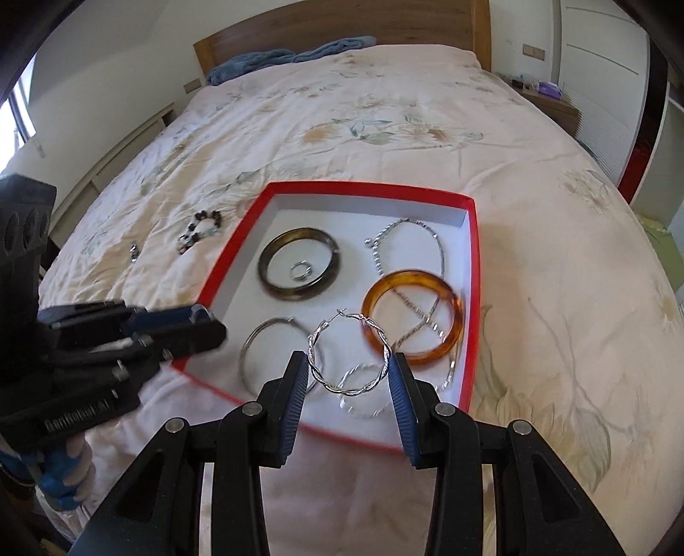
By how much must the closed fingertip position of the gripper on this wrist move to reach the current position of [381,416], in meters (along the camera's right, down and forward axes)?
(0.021, 0.048, 0.035)

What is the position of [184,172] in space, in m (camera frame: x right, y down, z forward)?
(-0.323, -0.234, 0.407)

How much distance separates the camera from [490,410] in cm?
14.8

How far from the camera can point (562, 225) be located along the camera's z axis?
0.660 feet

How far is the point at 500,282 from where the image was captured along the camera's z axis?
7.48 inches

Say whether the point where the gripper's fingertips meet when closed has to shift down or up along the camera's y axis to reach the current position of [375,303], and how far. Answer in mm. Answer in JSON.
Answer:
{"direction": "up", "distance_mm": 27}

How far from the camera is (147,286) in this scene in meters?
0.28

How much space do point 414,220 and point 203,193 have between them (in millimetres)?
331

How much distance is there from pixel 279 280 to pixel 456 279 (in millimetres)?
154

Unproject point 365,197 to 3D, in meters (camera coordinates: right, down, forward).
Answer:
(0.016, -0.090, 0.242)

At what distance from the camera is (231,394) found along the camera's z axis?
185 mm

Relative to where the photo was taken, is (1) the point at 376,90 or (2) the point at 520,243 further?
(1) the point at 376,90

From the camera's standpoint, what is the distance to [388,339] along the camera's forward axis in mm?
190

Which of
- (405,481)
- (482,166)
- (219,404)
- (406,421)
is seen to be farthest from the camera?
(482,166)

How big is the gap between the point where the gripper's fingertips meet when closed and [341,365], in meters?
0.06

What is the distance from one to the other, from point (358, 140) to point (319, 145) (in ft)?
0.21

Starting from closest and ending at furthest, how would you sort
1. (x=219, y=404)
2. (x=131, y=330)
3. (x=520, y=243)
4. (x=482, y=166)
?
(x=131, y=330)
(x=219, y=404)
(x=520, y=243)
(x=482, y=166)

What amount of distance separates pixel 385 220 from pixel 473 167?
0.14m

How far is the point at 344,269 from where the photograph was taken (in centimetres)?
22.9

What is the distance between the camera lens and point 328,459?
0.494 feet

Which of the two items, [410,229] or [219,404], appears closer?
[219,404]

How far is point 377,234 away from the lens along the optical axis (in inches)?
9.55

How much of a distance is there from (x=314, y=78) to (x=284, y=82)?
132mm

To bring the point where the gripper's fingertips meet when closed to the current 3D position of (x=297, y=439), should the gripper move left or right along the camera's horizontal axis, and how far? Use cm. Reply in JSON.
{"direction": "left", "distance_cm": 3.6}

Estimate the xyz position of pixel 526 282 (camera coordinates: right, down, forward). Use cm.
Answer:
(14.8, -0.8, 18.4)

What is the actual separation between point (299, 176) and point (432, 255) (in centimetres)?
20.5

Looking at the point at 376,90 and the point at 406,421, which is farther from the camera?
the point at 376,90
